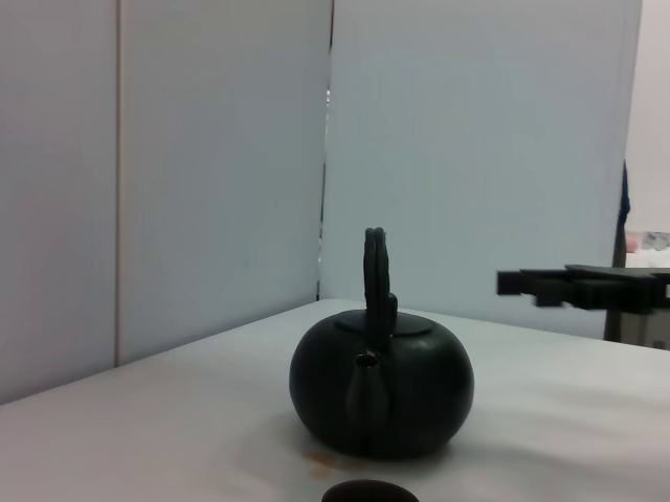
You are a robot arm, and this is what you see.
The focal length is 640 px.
Input: Between the handle at (376, 267) and the point at (613, 27), how much farther out is the latter?
[1] 325 millimetres
[2] 216 millimetres
[3] 144 millimetres
Output: [1]
Input: I'd like the distance from the camera to the teapot at (382, 388).
[1] 811 millimetres
[2] 3186 millimetres
[3] 409 millimetres
[4] 1607 millimetres
Output: [3]
Input: Range to the point at (451, 371)?
[1] 432 millimetres
[2] 889 millimetres
Output: [1]
Input: how much further back is the point at (477, 82) compared to the point at (177, 114)
[1] 98 millimetres
[2] 177 millimetres
[3] 54 millimetres
Output: [2]
Input: Could you work out the distance between the point at (171, 161) and the handle at (376, 267)?
[1] 88 millimetres
[2] 308 millimetres
[3] 203 millimetres
[4] 134 millimetres
Output: [2]
Input: Any idea how far the teapot at (382, 388) is from the point at (522, 337)?
[1] 741 millimetres
[2] 422 millimetres
[3] 241 millimetres
[4] 137 millimetres
Output: [2]
